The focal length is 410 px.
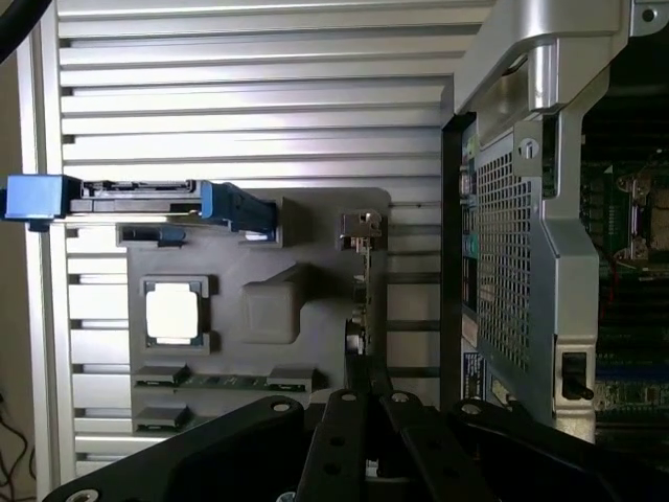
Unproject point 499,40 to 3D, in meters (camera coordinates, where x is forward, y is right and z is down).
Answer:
(0.189, 0.077, -0.100)

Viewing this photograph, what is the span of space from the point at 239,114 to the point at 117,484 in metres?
0.316

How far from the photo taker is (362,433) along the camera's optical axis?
0.299 feet

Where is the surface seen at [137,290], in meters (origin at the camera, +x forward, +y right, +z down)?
(0.346, -0.166, 0.029)

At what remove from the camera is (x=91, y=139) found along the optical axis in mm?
352

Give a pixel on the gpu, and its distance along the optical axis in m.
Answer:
[362, 234], 0.214 m

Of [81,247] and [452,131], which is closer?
[452,131]

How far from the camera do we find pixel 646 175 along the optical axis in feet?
0.995

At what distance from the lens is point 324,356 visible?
341mm

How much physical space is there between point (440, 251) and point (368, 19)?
19.6cm

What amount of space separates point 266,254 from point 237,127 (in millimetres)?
110

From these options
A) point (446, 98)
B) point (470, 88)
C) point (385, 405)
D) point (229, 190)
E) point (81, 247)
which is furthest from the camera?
point (81, 247)

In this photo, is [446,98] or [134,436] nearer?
[446,98]

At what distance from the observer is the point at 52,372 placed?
1.200 feet

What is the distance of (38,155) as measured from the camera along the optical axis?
354 mm

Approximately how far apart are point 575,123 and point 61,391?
432 mm

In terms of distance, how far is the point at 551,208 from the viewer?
0.588ft

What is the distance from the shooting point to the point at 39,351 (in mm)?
360
